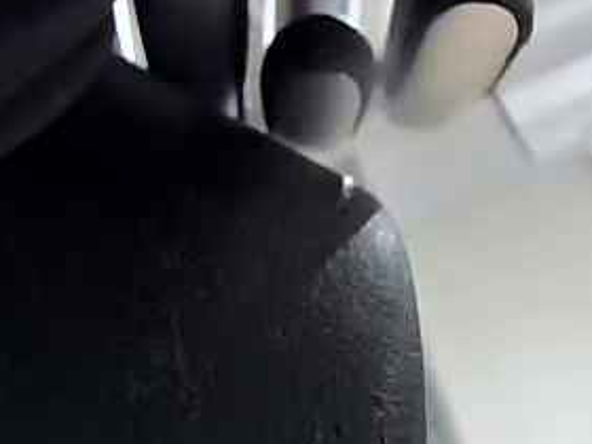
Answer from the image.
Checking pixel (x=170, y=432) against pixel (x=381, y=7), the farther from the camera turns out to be pixel (x=381, y=7).
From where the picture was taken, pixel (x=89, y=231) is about 79 mm away.
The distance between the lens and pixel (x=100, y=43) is 82 mm.
